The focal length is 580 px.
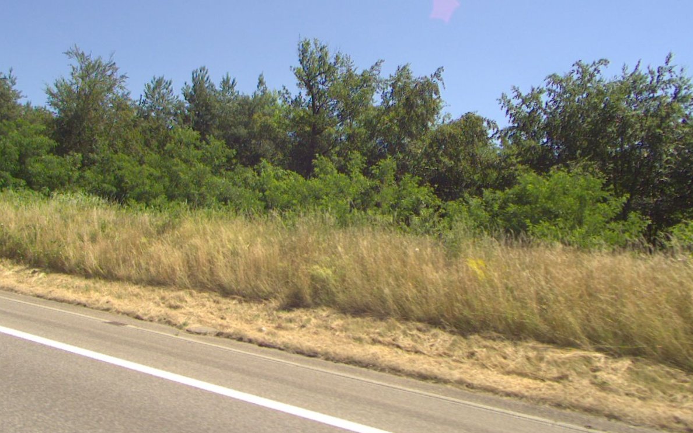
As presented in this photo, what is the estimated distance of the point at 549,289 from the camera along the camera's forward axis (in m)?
11.9

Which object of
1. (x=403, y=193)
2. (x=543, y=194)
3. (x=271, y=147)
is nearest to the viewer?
(x=543, y=194)

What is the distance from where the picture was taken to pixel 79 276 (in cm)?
1634

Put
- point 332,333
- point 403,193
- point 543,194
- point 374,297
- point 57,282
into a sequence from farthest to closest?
point 403,193 > point 543,194 > point 57,282 > point 374,297 > point 332,333

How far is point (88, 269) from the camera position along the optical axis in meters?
16.4

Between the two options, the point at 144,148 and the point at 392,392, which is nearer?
the point at 392,392

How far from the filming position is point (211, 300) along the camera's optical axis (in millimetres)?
13759

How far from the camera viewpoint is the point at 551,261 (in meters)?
12.4

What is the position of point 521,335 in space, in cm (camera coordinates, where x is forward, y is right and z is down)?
(1114, 328, 219)

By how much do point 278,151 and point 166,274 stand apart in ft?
84.9

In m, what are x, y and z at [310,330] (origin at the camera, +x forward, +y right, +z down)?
(11.85, -0.76, 2.29)

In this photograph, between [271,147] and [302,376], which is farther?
[271,147]

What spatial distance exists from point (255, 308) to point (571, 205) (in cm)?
1737

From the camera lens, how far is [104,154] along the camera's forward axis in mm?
39124

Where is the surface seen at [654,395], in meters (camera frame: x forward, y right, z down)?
(9.23, 4.76, 2.69)

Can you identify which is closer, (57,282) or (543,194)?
(57,282)

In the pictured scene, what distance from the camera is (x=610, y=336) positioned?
10674mm

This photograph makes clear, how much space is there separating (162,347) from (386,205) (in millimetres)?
19726

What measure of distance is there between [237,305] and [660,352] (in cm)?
862

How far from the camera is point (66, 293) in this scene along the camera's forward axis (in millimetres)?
14493

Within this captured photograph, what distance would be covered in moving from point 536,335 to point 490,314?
93 centimetres

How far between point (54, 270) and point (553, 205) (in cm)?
1958

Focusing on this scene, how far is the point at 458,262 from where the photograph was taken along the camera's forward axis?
13.4 m
